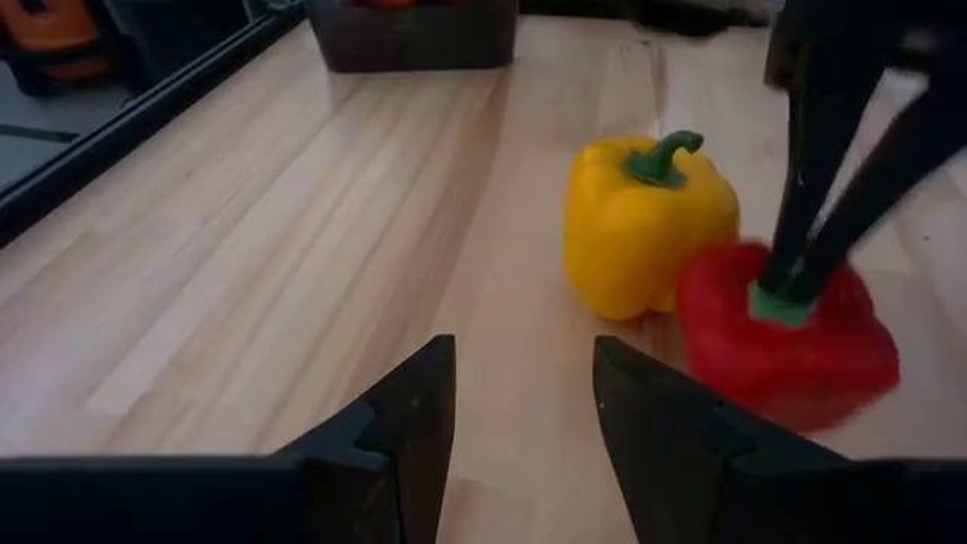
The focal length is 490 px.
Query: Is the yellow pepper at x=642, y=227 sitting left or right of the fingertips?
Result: Right.
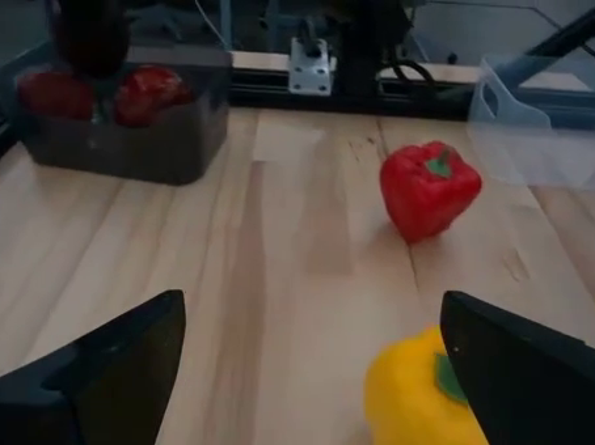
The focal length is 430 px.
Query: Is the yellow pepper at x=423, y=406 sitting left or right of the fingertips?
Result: Right.
